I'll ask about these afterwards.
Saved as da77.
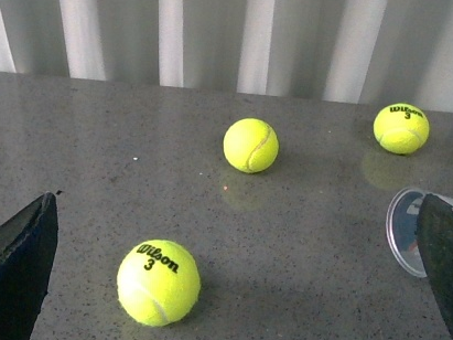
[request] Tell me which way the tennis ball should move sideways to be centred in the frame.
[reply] Right.
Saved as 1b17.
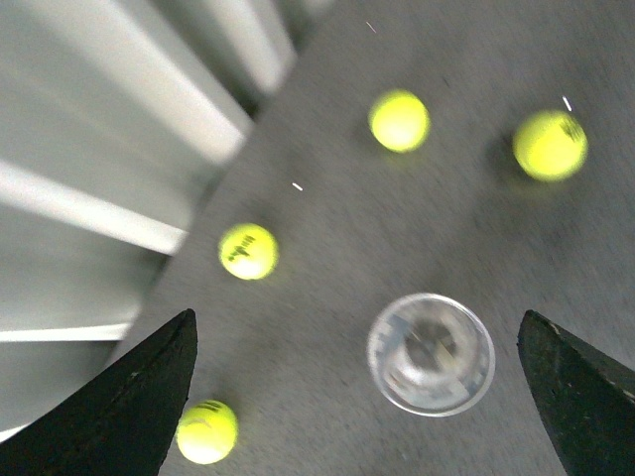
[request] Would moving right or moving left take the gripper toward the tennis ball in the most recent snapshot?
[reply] Right.
